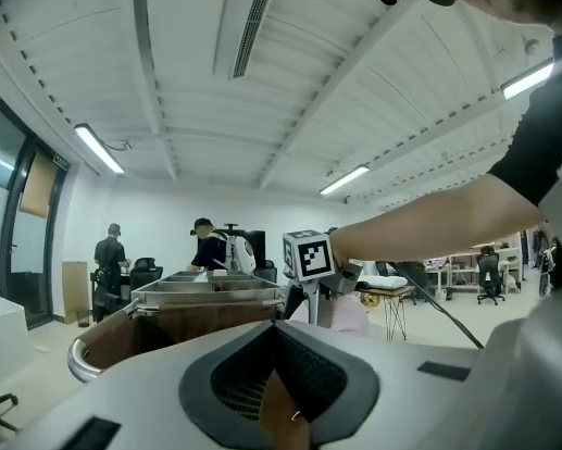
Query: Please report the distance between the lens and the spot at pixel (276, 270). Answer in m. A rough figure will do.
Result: 3.5 m
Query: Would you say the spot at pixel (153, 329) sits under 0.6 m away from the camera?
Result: Yes
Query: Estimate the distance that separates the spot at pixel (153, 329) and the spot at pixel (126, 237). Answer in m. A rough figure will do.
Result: 3.4 m
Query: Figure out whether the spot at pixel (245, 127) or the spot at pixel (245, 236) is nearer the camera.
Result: The spot at pixel (245, 127)
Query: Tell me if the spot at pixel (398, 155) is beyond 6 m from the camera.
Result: No
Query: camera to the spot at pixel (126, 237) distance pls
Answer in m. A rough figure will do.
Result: 2.4 m
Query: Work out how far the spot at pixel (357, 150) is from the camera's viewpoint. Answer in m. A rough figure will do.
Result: 2.8 m
